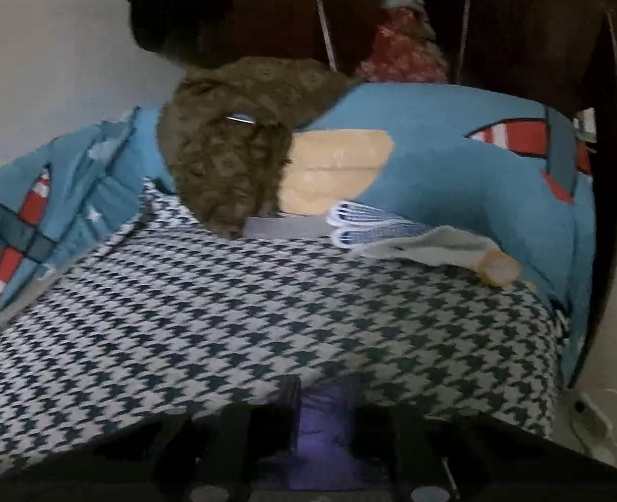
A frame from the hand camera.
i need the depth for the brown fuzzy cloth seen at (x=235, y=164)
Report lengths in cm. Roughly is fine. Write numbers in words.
Thirty-eight centimetres

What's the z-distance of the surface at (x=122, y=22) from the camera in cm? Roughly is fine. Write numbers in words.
Fifty-five centimetres

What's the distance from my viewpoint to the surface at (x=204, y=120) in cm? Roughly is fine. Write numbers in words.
Thirty-seven centimetres

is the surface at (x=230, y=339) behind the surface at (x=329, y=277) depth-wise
No

